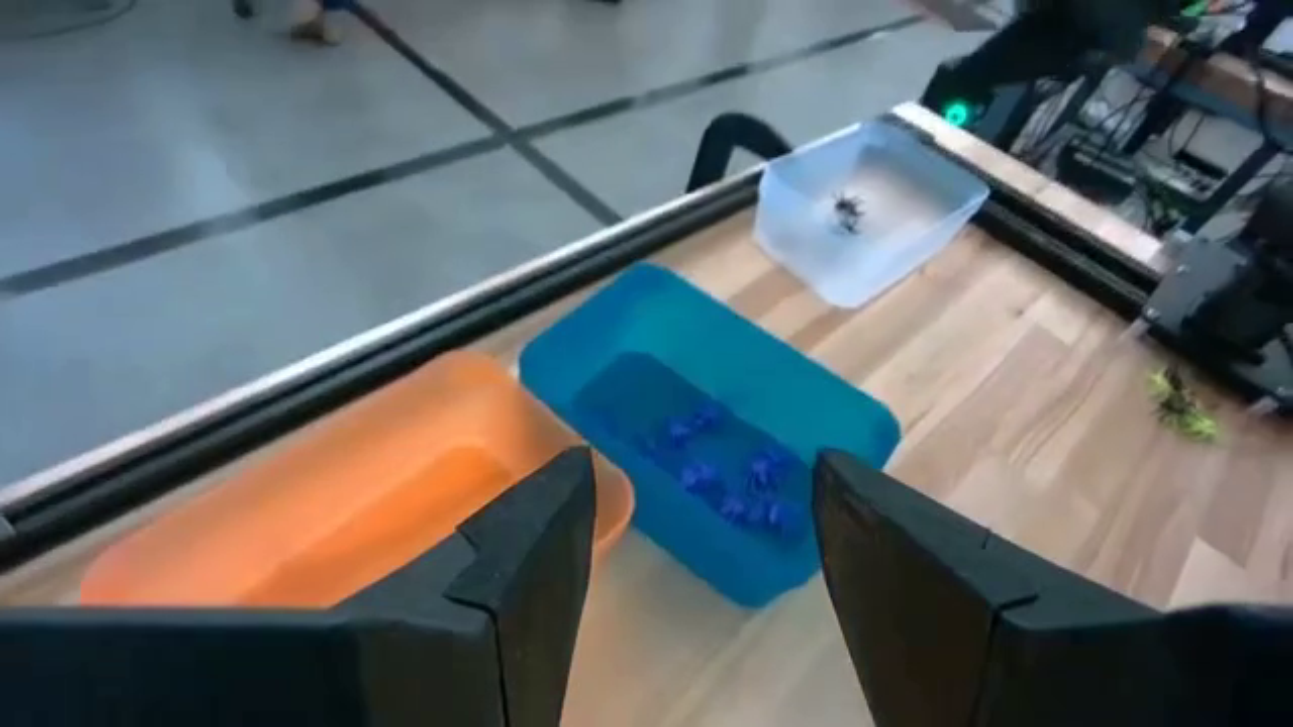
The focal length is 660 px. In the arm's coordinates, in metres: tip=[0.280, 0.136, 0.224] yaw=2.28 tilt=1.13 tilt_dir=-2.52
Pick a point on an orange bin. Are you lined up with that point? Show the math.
Orange bin: pixel (348, 503)
Spot straight below the gripper: below the image
Gap right in the image ~ -0.125 m
Gap up in the image ~ 0.119 m
Image right, in the arm's axes = (cos(yaw), sin(yaw)) = (cos(2.28), sin(2.28)) = (-0.651, 0.759)
Image up, in the arm's axes = (-sin(yaw), cos(yaw)) = (-0.759, -0.651)
Move = gap right * image right + gap up * image up = -0.125 * (-0.651, 0.759) + 0.119 * (-0.759, -0.651) = (-0.009, -0.172) m
New position = tip + move = (0.280, 0.136) + (-0.009, -0.172) = (0.271, -0.036) m
Distance to move = sqrt((-0.009)**2 + (-0.172)**2) = 0.172 m
Lined up (within 0.02 m)? 0.172 >= 0.02, so no
